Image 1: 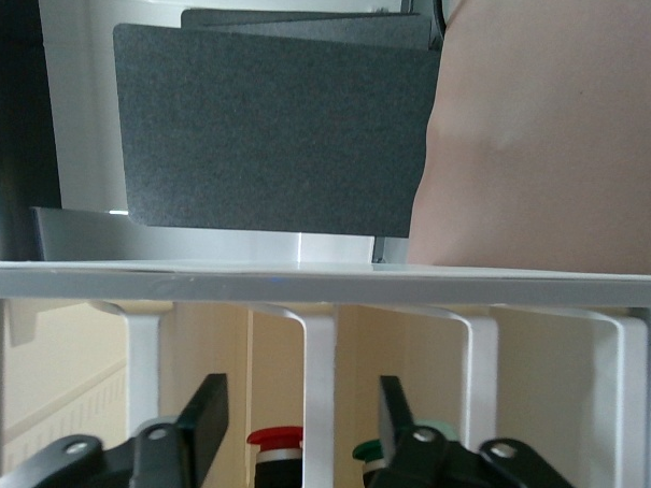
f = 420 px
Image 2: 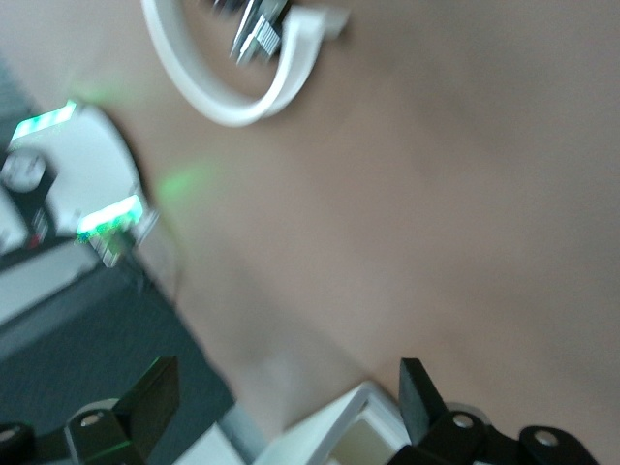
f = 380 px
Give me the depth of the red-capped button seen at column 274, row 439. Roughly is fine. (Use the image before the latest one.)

24 centimeters.

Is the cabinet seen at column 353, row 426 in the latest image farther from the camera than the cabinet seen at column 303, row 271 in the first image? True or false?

True.

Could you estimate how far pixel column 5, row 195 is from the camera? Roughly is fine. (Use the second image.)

41 centimeters.

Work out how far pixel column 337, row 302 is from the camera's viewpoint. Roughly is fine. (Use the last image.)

36 centimeters.

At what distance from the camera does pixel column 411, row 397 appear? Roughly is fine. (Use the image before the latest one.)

26 centimeters.

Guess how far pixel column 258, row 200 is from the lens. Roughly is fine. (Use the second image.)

36 centimeters.

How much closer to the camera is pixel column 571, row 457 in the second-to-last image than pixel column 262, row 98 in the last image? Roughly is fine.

9 centimeters.

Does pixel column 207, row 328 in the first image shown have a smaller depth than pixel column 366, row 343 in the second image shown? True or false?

True.

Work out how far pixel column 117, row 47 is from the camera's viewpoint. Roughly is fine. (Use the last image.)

40 centimeters.

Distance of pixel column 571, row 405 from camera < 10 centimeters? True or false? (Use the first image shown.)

False.

